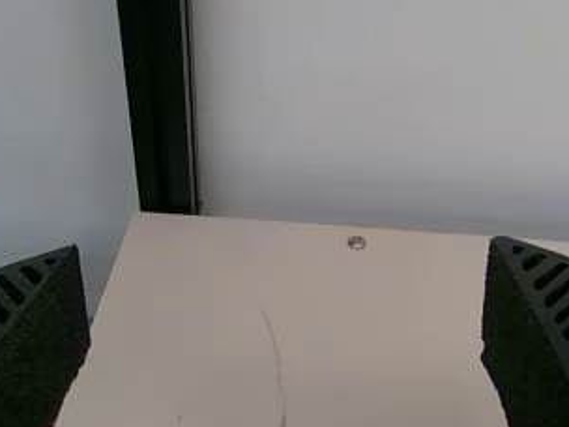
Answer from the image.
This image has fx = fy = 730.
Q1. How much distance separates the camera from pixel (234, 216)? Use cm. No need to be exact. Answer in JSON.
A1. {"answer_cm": 61}

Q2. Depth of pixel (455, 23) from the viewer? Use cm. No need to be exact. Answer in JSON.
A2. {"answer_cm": 50}

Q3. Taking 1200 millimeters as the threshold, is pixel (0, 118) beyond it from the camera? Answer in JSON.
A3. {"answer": false}

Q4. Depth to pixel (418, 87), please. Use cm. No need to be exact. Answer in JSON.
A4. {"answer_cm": 53}

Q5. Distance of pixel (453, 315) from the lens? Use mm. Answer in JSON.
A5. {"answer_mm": 482}

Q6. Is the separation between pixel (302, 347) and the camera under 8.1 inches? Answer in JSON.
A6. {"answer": false}

